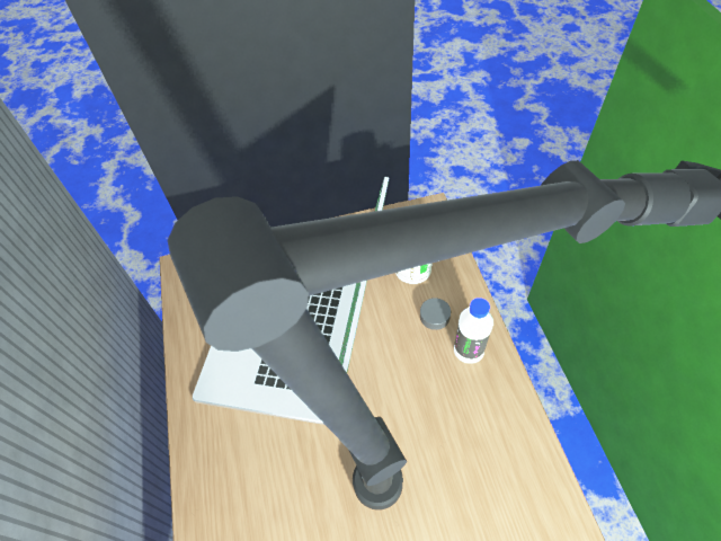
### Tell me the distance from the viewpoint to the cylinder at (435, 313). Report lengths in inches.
~38.4 inches

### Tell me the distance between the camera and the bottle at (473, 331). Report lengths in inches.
~33.7 inches

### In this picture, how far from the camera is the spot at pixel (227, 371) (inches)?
~37.2 inches

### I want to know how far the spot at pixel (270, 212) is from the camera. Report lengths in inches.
~58.3 inches

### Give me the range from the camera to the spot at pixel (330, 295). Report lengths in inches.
~40.2 inches

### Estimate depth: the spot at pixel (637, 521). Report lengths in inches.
~52.7 inches

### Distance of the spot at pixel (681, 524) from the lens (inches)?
~45.8 inches

